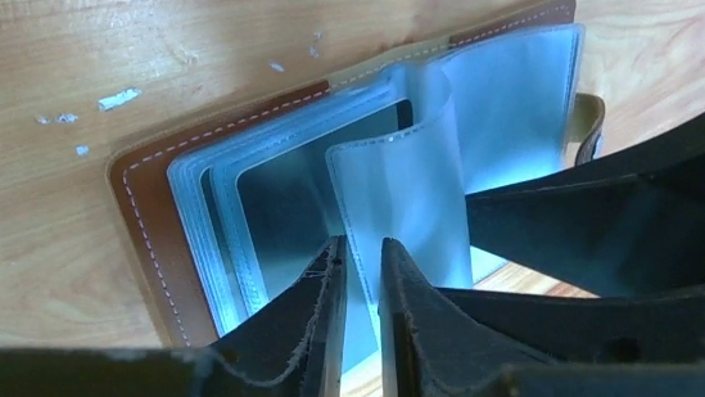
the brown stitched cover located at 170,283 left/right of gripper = left
